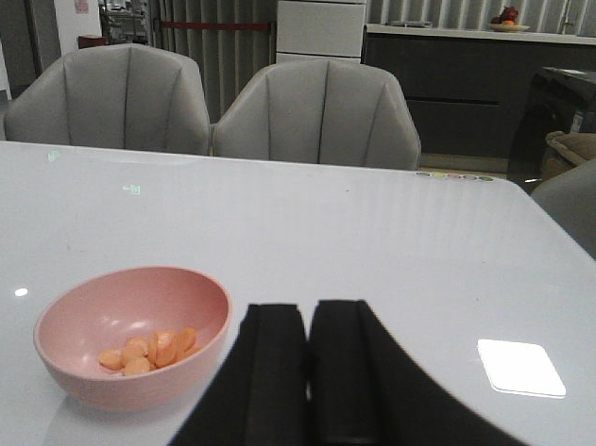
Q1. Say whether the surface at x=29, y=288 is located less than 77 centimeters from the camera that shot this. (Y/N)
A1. Y

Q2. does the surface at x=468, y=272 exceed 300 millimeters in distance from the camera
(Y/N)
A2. Y

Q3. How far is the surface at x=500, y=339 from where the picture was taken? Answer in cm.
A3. Around 44.2 centimeters.

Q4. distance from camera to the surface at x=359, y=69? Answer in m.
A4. 1.153 meters from the camera.

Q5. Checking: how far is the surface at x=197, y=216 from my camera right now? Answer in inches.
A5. It's 26.2 inches away.

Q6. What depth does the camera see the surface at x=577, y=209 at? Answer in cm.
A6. That's 73.5 centimeters.

